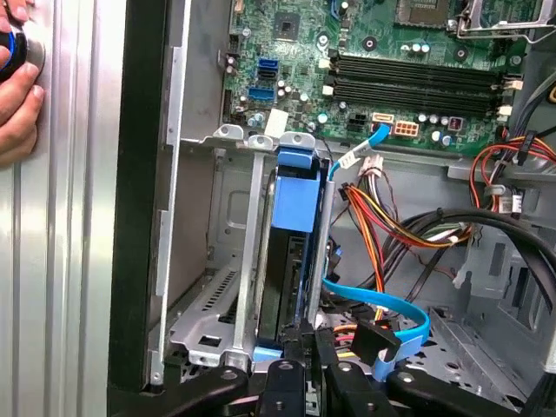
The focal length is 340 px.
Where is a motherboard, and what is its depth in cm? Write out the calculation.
Location: (348, 67)
Edges: (225, 55), (521, 82)
Apparent size = √((521 − 225)² + (82 − 55)²) = 297 px
Real size ≈ 24.0 cm
Depth = focal length × real size ÷ apparent size = 340 × 24.0 ÷ 297 = 27.5 cm
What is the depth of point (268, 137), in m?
0.168
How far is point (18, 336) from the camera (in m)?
0.381
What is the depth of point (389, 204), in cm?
31.7
